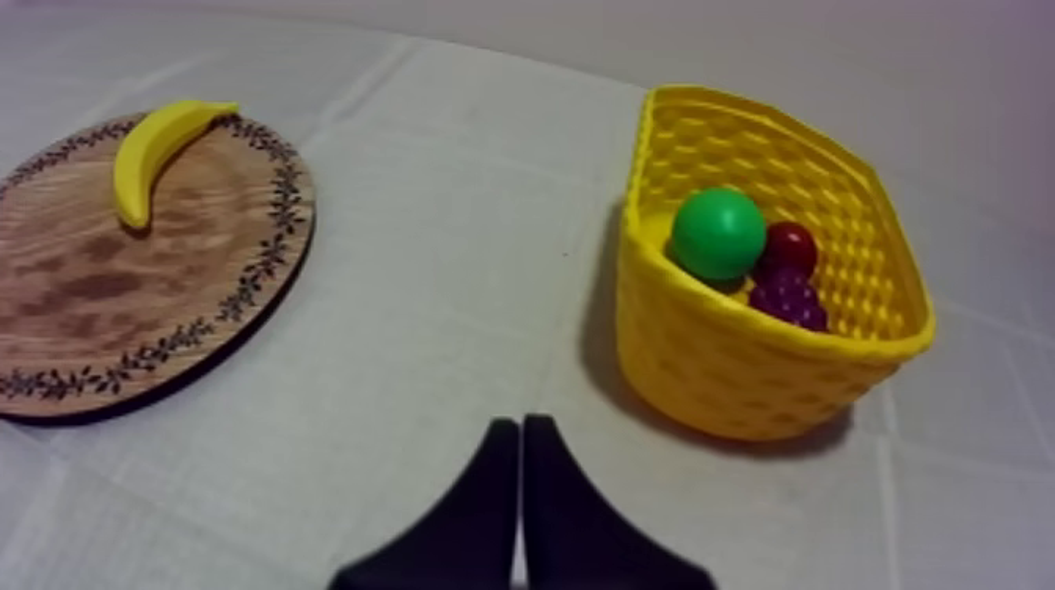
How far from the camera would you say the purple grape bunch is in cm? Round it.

35

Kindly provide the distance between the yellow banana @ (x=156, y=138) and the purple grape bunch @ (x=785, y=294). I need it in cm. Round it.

45

